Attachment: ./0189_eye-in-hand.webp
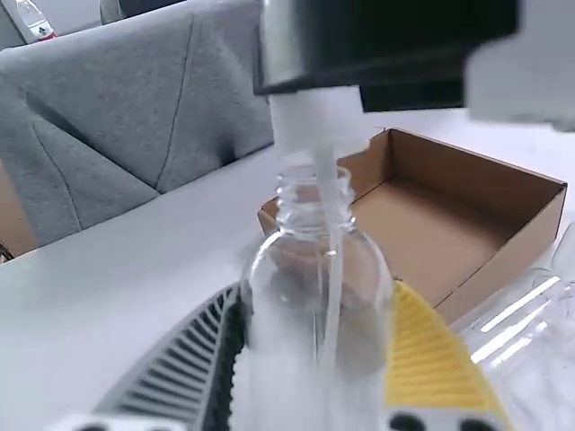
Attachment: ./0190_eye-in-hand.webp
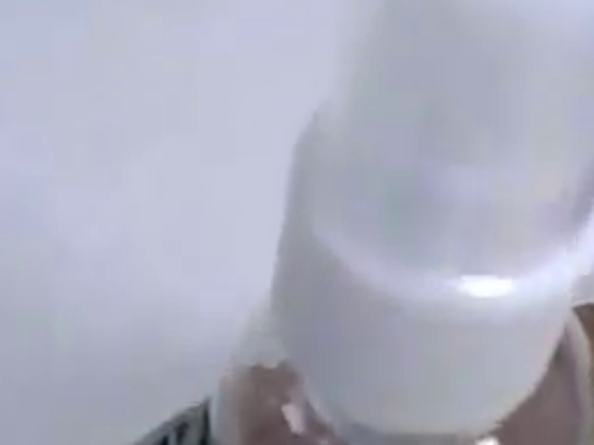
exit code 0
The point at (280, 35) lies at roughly 9.4 inches from the camera.
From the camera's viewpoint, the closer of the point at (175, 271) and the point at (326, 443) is the point at (326, 443).
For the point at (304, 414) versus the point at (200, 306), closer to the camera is the point at (304, 414).
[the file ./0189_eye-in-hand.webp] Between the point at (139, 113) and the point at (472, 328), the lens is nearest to the point at (472, 328).
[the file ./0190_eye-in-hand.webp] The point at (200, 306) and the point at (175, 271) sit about 0.4 inches from each other.
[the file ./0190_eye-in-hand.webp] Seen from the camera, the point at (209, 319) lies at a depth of 8.2 inches.
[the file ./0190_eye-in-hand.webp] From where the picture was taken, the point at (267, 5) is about 9.5 inches away.
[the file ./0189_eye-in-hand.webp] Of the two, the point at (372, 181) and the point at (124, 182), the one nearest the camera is the point at (372, 181).
